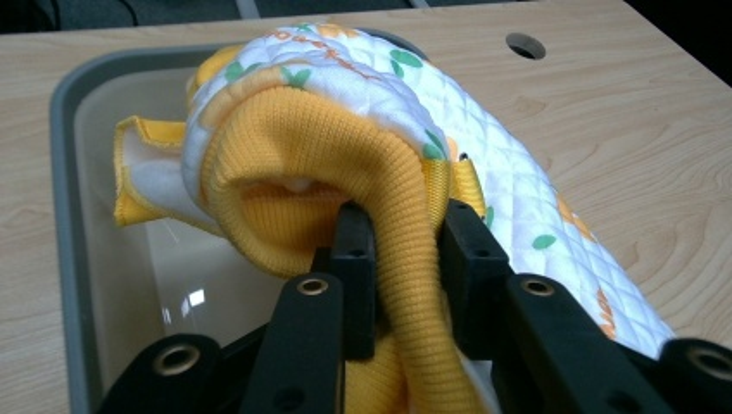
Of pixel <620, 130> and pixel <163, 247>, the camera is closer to pixel <163, 247>.
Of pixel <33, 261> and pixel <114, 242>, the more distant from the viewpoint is pixel <33, 261>.
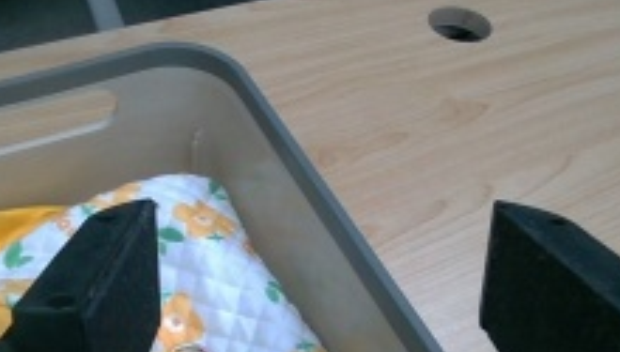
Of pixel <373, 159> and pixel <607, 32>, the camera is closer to pixel <373, 159>.
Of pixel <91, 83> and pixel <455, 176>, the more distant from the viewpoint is pixel <455, 176>.
